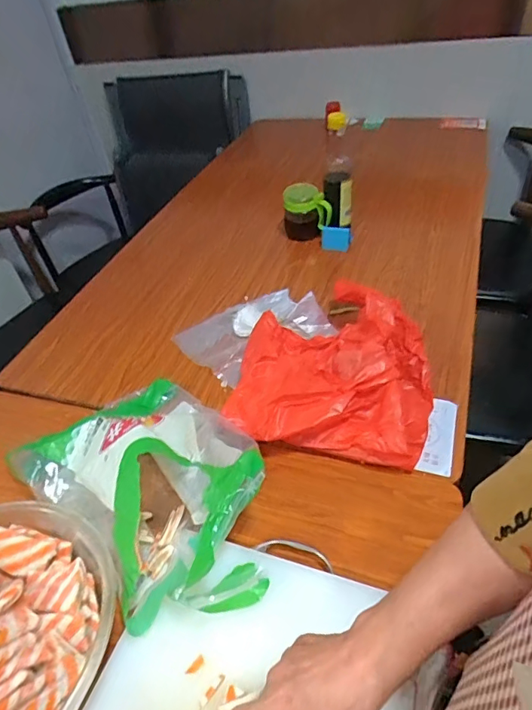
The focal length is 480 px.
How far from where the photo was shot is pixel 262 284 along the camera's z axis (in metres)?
1.146

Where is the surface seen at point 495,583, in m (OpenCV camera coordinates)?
(0.156, 0.155, 0.329)

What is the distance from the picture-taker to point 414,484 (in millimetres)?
624

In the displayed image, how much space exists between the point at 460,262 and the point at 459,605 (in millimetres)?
824

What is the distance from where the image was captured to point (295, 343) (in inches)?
30.32

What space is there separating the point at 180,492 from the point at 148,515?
4.9 cm

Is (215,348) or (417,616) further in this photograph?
(215,348)

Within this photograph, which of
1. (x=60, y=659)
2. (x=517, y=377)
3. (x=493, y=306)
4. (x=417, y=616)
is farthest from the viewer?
(x=493, y=306)

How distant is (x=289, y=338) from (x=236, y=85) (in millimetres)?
1361

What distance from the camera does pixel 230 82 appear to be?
1732mm

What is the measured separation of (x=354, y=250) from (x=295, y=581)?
800 mm

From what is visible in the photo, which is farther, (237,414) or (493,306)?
(493,306)

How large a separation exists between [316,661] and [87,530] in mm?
297

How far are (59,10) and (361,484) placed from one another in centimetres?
200.4

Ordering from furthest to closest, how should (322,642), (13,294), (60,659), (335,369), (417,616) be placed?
(13,294) > (335,369) > (60,659) > (322,642) > (417,616)

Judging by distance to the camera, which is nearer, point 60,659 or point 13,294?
point 60,659

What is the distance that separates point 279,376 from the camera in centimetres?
70.6

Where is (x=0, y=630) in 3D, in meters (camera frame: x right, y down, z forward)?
(-0.249, 0.258, 0.455)

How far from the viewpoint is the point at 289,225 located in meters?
1.095

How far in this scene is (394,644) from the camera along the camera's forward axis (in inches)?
13.74

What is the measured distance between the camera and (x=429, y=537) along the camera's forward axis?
57.7cm

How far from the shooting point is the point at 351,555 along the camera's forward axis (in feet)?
1.859

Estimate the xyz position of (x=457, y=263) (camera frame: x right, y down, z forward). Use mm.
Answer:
(399, -191, 1008)
